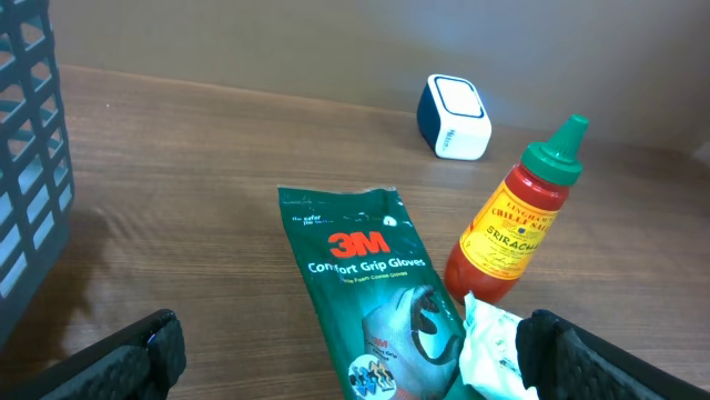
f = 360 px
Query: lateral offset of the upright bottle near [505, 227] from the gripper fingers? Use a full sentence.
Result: Centering the tool tip on the upright bottle near [505, 227] calls for a sideways translation of 122 millimetres to the right.
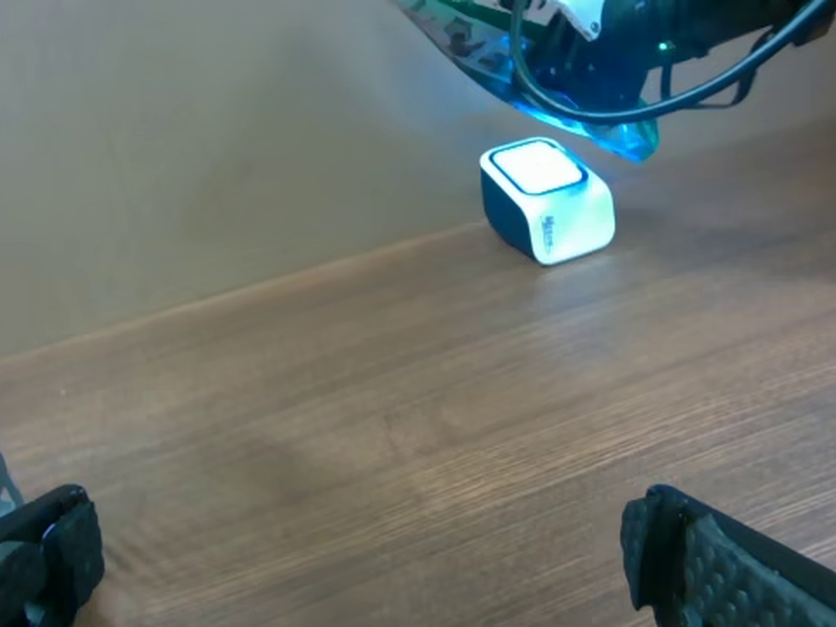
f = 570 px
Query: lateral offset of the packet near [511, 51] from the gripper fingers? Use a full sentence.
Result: Centering the tool tip on the packet near [511, 51] calls for a sideways translation of 96 millimetres to the right.
